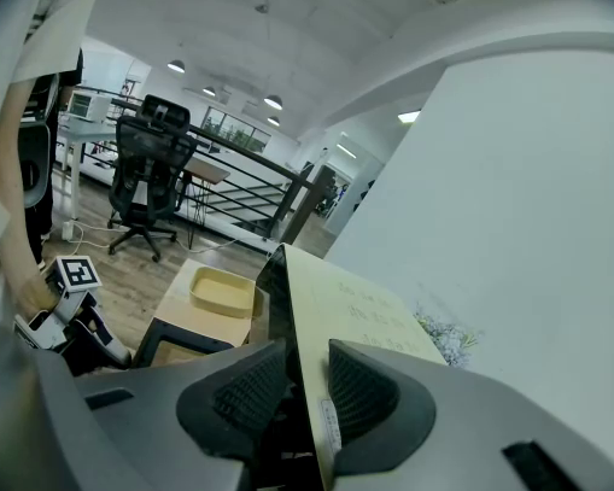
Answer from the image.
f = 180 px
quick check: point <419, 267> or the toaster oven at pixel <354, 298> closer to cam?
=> The toaster oven at pixel <354, 298>.
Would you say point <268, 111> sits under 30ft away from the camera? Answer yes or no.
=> Yes.
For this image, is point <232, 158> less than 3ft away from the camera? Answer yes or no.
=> No.
